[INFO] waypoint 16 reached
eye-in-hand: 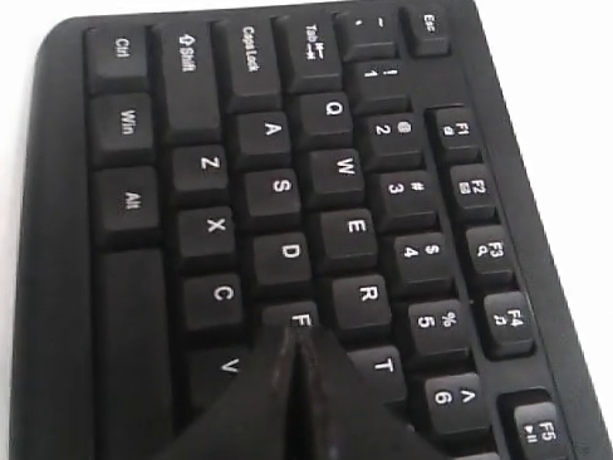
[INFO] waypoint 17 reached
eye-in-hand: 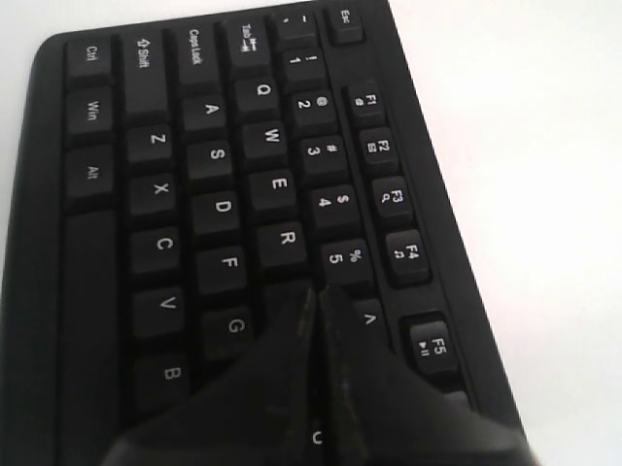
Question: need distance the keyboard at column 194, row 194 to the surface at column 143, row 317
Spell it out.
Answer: Four centimetres.

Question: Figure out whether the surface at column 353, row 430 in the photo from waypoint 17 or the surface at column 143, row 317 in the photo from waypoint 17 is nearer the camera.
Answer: The surface at column 353, row 430 in the photo from waypoint 17.

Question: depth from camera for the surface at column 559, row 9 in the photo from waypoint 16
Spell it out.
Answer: Twenty-four centimetres.

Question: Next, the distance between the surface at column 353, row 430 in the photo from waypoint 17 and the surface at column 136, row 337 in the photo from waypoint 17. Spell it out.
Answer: Ten centimetres.

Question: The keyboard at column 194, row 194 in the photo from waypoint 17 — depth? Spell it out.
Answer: Sixteen centimetres.

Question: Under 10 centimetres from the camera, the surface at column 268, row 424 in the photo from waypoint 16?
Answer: Yes.

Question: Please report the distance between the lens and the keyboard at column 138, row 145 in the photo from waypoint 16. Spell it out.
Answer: Seventeen centimetres.

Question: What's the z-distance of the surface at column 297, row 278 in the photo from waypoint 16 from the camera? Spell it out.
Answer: Sixteen centimetres.

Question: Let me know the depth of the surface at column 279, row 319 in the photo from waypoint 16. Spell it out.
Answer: Sixteen centimetres.

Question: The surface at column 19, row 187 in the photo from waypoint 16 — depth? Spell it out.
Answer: Eighteen centimetres.

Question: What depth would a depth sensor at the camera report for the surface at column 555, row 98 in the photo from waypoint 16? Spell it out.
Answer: Twenty-two centimetres.

